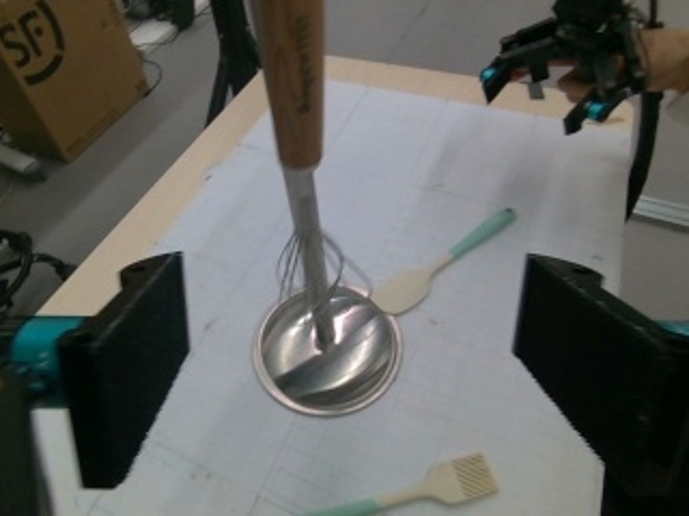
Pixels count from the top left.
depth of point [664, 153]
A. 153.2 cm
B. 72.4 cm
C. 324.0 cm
A
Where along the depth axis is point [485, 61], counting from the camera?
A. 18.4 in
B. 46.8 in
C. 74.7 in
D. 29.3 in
C
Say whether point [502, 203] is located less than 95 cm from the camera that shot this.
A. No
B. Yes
B
